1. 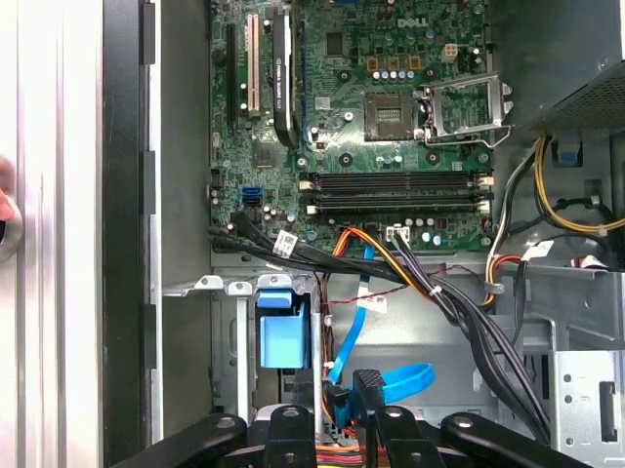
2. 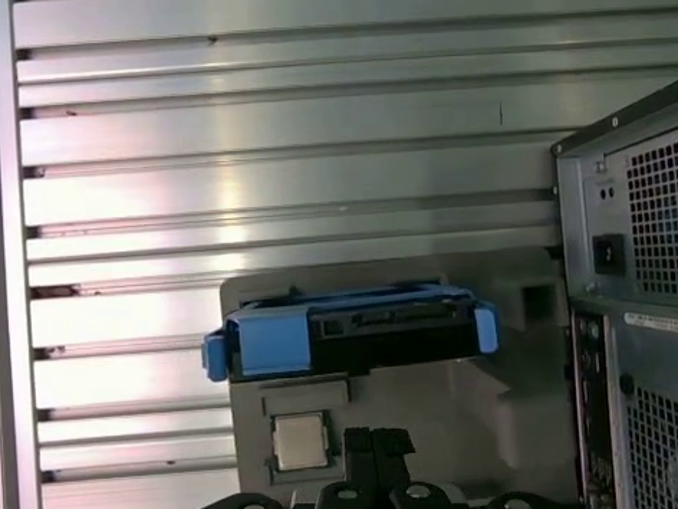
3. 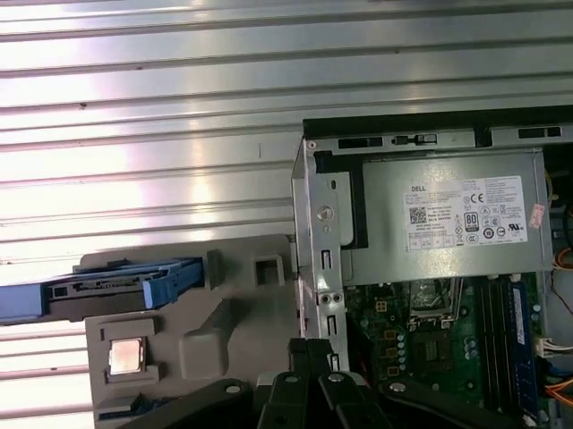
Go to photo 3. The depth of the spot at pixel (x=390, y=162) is 22.3 cm.
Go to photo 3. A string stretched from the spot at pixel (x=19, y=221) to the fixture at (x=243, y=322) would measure 26.3 cm.
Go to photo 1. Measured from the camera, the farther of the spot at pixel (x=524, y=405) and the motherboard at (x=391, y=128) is the motherboard at (x=391, y=128).
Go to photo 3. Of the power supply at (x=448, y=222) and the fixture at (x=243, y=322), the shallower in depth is the power supply.
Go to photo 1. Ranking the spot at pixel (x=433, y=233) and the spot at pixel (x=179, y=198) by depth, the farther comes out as the spot at pixel (x=433, y=233).
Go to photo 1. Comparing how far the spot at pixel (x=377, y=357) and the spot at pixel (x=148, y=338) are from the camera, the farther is the spot at pixel (x=377, y=357).
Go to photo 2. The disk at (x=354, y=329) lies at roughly 22.3 cm from the camera.
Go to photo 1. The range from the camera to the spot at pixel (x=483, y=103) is 33.1 cm.
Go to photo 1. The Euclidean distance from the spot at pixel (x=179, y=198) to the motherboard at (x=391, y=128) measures 18.8 cm.
